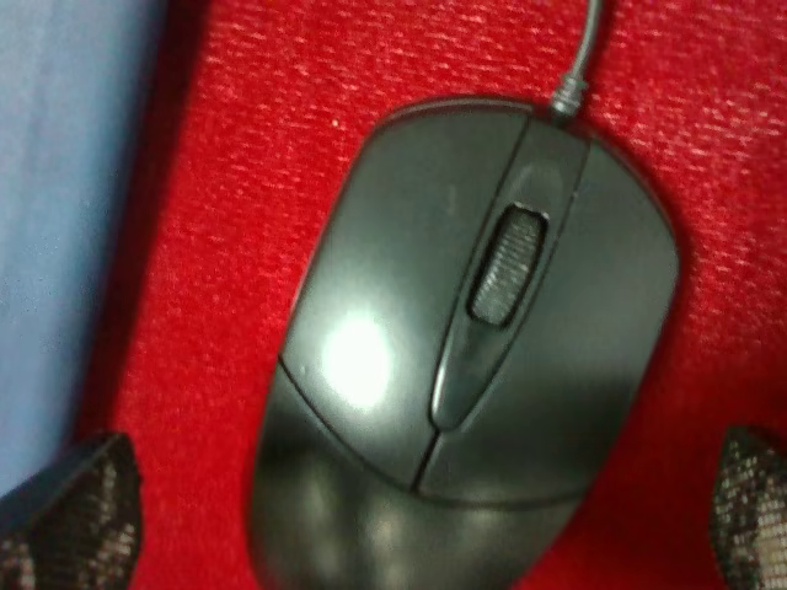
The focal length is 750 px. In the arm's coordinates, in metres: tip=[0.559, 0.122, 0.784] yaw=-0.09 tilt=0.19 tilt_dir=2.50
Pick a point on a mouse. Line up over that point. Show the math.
Mouse: pixel (487, 289)
Where the gripper would land: (411, 481)
Error right in the picture ≈ 0.010 m
Error up in the picture ≈ 0.031 m
Picture right, in the arm's axes = (cos(yaw), sin(yaw)) = (cos(-0.09), sin(-0.09)) = (0.996, -0.090)
Picture up, in the arm's axes = (-sin(yaw), cos(yaw)) = (0.090, 0.996)
Move = error right × picture right + error up × picture up = 0.010 × (0.996, -0.090) + 0.031 × (0.090, 0.996) = (0.013, 0.030) m
Goal = tip + move = (0.559, 0.122) + (0.013, 0.030) = (0.572, 0.152) m
Length of the move = √(0.013² + 0.030²) = 0.033 m
Lined up already (within 0.02 m)? 0.033 ≥ 0.02, so no
